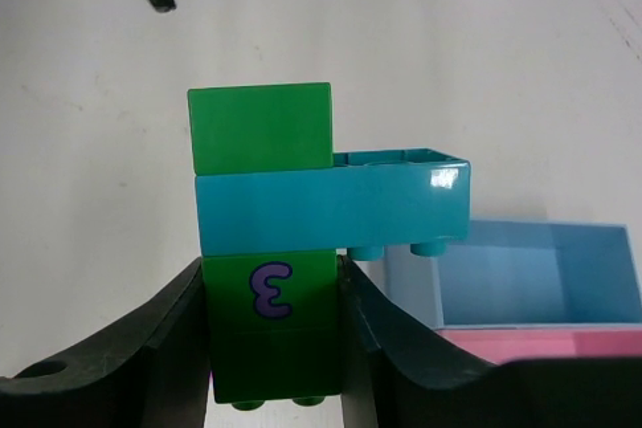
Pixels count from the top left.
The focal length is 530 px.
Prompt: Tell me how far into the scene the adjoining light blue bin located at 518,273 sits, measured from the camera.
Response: I'd say 42.7 centimetres.

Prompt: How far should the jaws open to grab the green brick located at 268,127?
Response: 1.9 centimetres or so.

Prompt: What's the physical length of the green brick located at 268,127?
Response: 3.2 centimetres, roughly.

